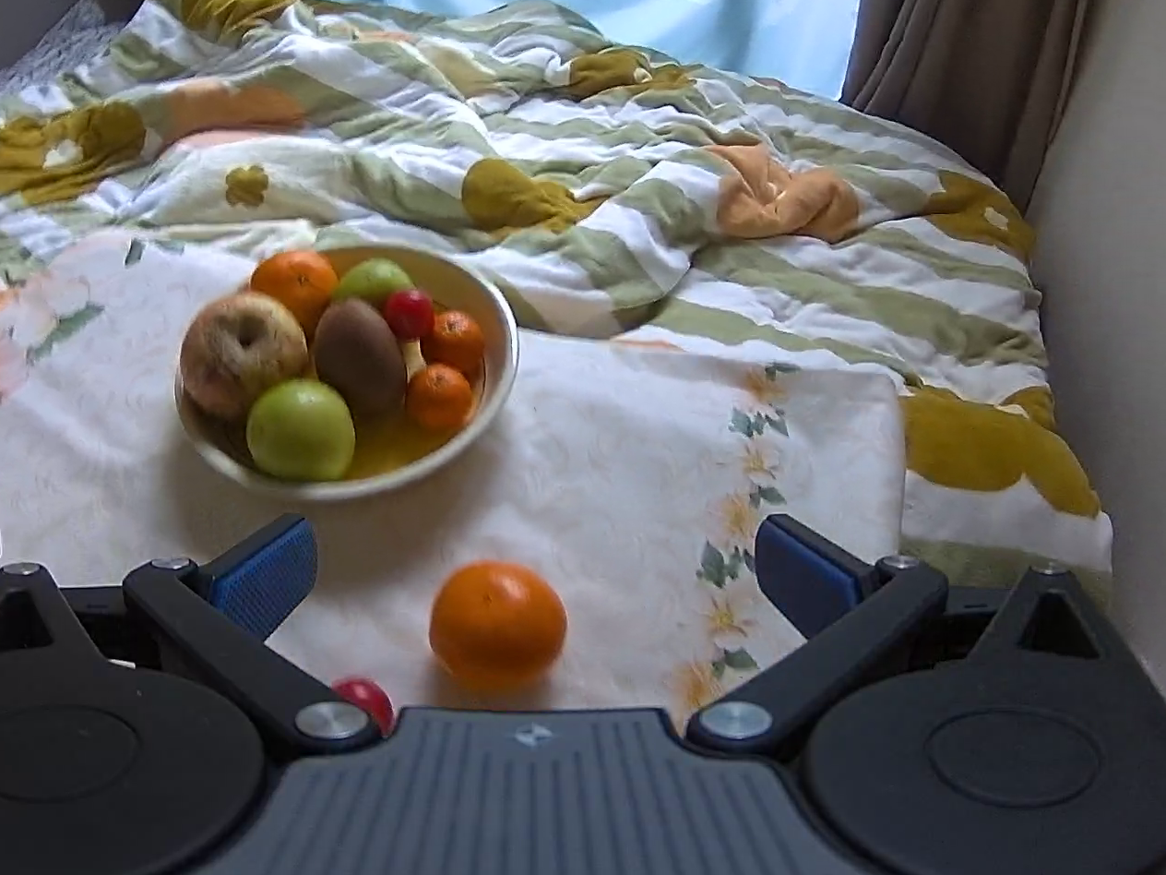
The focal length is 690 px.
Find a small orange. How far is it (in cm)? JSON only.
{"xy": [457, 342], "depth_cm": 37.9}
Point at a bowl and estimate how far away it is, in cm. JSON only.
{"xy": [452, 283], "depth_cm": 42.9}
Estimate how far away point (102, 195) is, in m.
0.897
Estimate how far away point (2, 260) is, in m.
0.774
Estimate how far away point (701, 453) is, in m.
0.370
